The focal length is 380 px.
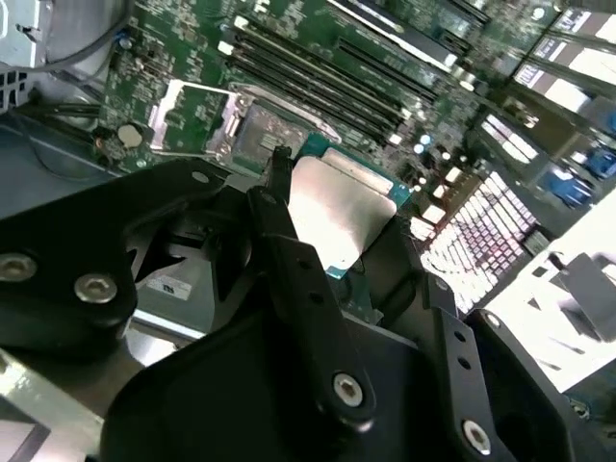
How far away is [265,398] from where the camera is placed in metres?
0.063

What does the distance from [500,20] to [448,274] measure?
0.192 meters

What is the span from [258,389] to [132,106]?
12.62 inches

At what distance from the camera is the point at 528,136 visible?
0.246 metres

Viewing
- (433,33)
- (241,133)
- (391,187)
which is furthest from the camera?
(241,133)

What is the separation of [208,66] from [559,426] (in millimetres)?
309

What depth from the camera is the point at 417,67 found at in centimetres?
29.5

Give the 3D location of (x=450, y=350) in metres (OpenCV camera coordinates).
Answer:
(0.032, 0.027, 0.084)

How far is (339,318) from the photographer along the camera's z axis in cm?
7.6

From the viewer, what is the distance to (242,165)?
0.343 metres

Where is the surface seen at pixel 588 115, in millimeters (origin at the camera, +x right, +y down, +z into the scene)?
(243, -98, 325)

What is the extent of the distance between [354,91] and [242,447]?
0.293 meters

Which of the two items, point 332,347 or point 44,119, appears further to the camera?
point 44,119

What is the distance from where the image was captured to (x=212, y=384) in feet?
0.199

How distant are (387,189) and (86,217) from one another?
100 millimetres

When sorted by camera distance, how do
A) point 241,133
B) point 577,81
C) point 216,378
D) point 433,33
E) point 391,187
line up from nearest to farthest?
1. point 216,378
2. point 391,187
3. point 577,81
4. point 433,33
5. point 241,133

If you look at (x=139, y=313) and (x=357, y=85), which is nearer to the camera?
(x=139, y=313)

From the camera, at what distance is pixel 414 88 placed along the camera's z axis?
11.89 inches

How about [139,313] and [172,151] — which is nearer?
[139,313]

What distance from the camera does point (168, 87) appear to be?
0.868 ft

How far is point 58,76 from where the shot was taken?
1.060ft

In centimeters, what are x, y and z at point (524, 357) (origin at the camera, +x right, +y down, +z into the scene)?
(5.5, 3.3, 9.6)

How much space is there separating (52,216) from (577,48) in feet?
1.174
